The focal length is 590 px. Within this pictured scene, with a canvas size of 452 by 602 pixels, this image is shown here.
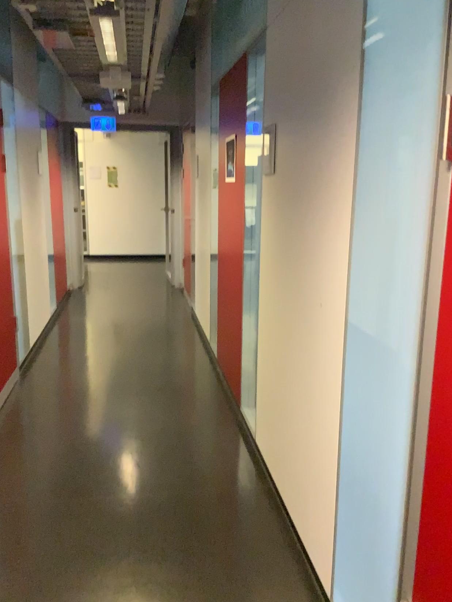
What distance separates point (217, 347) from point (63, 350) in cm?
151

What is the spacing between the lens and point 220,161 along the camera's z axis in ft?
12.6

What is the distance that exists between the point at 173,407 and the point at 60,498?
121 cm

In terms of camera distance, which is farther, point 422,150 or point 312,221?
point 312,221

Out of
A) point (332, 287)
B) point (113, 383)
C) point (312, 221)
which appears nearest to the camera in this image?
point (332, 287)

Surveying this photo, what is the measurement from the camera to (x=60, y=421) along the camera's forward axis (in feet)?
11.5

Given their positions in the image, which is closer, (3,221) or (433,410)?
(433,410)

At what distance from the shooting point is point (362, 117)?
5.42ft

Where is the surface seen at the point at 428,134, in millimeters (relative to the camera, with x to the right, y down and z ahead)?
(429, -355, 1248)

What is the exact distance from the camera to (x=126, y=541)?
92.7 inches

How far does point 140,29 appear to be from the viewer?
3602 mm

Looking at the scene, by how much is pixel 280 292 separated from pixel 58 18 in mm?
2082

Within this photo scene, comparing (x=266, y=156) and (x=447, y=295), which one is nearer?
(x=447, y=295)

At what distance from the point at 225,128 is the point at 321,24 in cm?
182

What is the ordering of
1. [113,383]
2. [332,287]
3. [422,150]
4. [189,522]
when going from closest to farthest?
[422,150] → [332,287] → [189,522] → [113,383]

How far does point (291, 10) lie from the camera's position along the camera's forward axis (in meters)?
2.29

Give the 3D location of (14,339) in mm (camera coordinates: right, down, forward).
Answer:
(-1442, 262, 3989)

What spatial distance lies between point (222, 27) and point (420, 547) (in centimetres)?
331

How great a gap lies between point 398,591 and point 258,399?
5.78 feet

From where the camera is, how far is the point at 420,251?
51.8 inches

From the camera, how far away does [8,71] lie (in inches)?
172

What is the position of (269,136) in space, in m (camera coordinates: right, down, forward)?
(0.20, -0.75, 2.70)

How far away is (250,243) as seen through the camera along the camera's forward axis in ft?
11.7
